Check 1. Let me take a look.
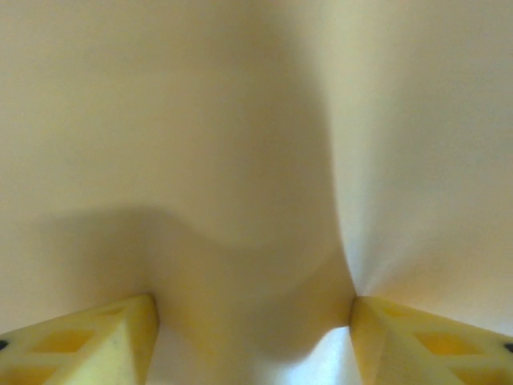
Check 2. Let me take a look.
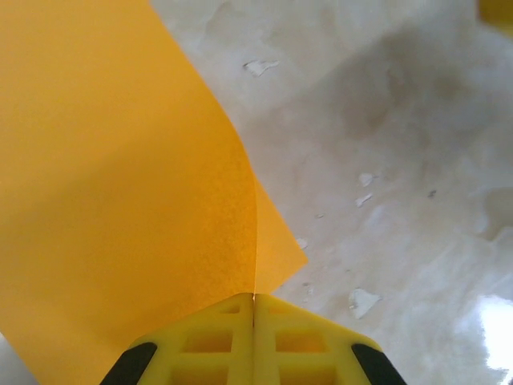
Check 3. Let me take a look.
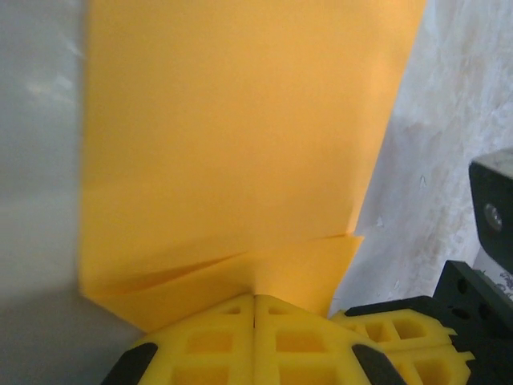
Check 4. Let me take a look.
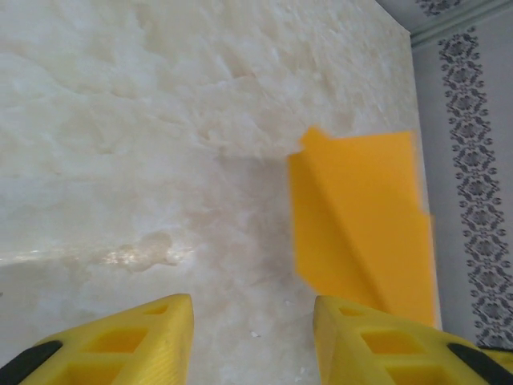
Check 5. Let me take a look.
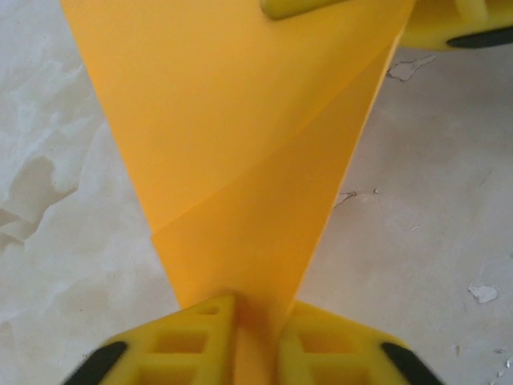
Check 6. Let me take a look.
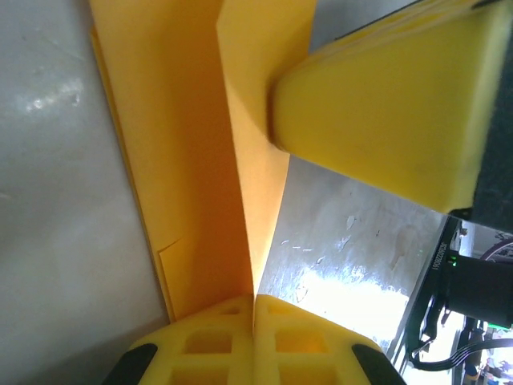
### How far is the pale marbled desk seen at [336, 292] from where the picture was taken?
152mm

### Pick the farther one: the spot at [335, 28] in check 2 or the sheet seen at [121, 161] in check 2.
the spot at [335, 28] in check 2

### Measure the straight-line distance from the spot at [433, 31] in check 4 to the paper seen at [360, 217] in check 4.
669mm

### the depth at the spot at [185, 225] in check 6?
75mm

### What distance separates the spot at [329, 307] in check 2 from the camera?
138mm

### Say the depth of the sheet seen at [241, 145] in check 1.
73mm

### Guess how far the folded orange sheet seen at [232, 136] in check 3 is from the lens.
71mm

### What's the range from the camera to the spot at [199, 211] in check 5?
109mm

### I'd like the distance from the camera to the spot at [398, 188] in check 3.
157mm

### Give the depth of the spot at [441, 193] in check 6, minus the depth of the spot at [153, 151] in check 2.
-64mm

